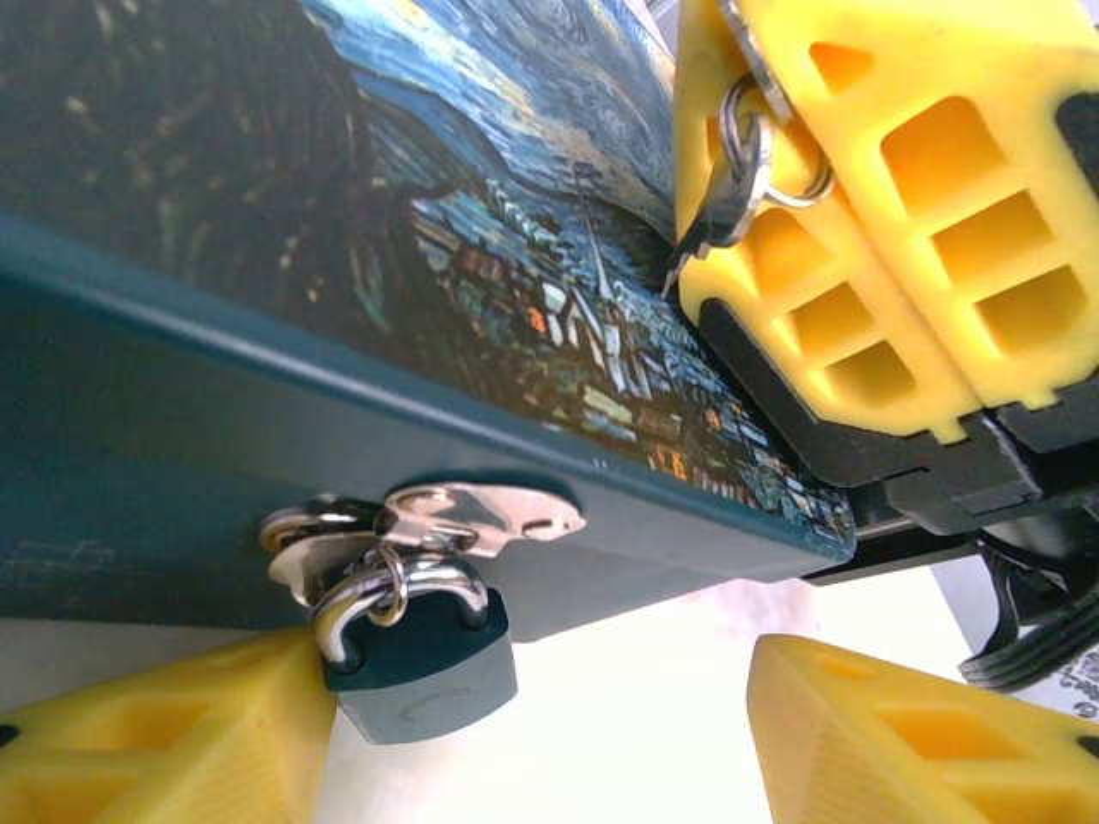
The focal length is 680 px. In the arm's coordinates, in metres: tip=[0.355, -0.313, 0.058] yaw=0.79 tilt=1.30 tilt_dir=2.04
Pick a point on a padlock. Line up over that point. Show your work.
Padlock: at (423, 672)
Going straight down, the gripper lands at: (519, 671)
Error right in the picture ≈ -0.018 m
Error up in the picture ≈ -0.006 m
Picture right, in the arm's axes = (cos(yaw), sin(yaw)) = (cos(0.79), sin(0.79)) = (0.704, 0.710)
Picture up, in the arm's axes = (-sin(yaw), cos(yaw)) = (-0.710, 0.704)
Move = error right * picture right + error up * picture up = -0.018 * (0.704, 0.710) + (-0.006) * (-0.710, 0.704) = (-0.008, -0.017) m
New position = tip + move = (0.355, -0.313) + (-0.008, -0.017) = (0.347, -0.330) m
Distance to move = sqrt((-0.008)^2 + (-0.017)^2) = 0.019 m
Already lined up (within 0.02 m)? 0.019 < 0.02, so yes
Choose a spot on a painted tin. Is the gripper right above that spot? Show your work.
Painted tin: at (516, 224)
Going straight down, the gripper lands at: (519, 671)
Error right in the picture ≈ -0.042 m
Error up in the picture ≈ 0.026 m
Picture right, in the arm's axes = (cos(yaw), sin(yaw)) = (cos(0.79), sin(0.79)) = (0.704, 0.710)
Picture up, in the arm's axes = (-sin(yaw), cos(yaw)) = (-0.710, 0.704)
Move = error right * picture right + error up * picture up = -0.042 * (0.704, 0.710) + 0.026 * (-0.710, 0.704) = (-0.048, -0.012) m
New position = tip + move = (0.355, -0.313) + (-0.048, -0.012) = (0.307, -0.325) m
Distance to move = sqrt((-0.048)^2 + (-0.012)^2) = 0.049 m
Lined up (within 0.02 m)? 0.049 >= 0.02, so no
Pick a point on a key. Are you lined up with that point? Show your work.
Key: at (730, 179)
Going straight down, the gripper lands at: (519, 671)
Error right in the picture ≈ -0.027 m, after correcting for the viewing angle (in raw pixels, the point is right of the landing spot)
Error up in the picture ≈ 0.035 m
Picture right, in the arm's axes = (cos(yaw), sin(yaw)) = (cos(0.79), sin(0.79)) = (0.704, 0.710)
Picture up, in the arm's axes = (-sin(yaw), cos(yaw)) = (-0.710, 0.704)
Move = error right * picture right + error up * picture up = -0.027 * (0.704, 0.710) + 0.035 * (-0.710, 0.704) = (-0.044, 0.005) m
New position = tip + move = (0.355, -0.313) + (-0.044, 0.005) = (0.311, -0.308) m
Distance to move = sqrt((-0.044)^2 + 0.005^2) = 0.044 m
Lined up (within 0.02 m)? 0.044 >= 0.02, so no
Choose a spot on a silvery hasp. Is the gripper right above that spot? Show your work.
Silvery hasp: at (464, 514)
Going straight down, the gripper lands at: (519, 671)
Error right in the picture ≈ -0.035 m
Error up in the picture ≈ -0.001 m
Picture right, in the arm's axes = (cos(yaw), sin(yaw)) = (cos(0.79), sin(0.79)) = (0.704, 0.710)
Picture up, in the arm's axes = (-sin(yaw), cos(yaw)) = (-0.710, 0.704)
Move = error right * picture right + error up * picture up = -0.035 * (0.704, 0.710) + (-0.001) * (-0.710, 0.704) = (-0.024, -0.026) m
New position = tip + move = (0.355, -0.313) + (-0.024, -0.026) = (0.331, -0.339) m
Distance to move = sqrt((-0.024)^2 + (-0.026)^2) = 0.035 m
Lined up (within 0.02 m)? 0.035 >= 0.02, so no
